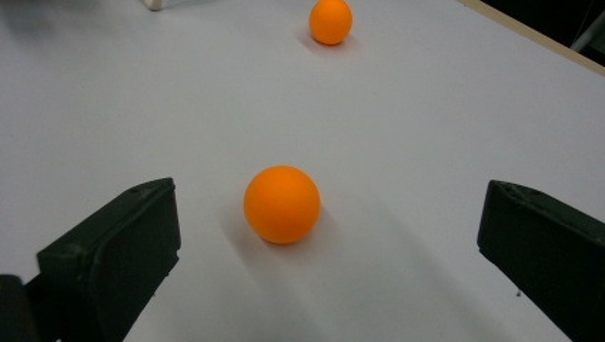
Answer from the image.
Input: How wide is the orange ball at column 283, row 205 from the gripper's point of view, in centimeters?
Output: The orange ball at column 283, row 205 is approximately 3.8 cm in width.
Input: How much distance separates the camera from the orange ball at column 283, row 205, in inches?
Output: In camera coordinates, the orange ball at column 283, row 205 has a depth of 5.7 in.
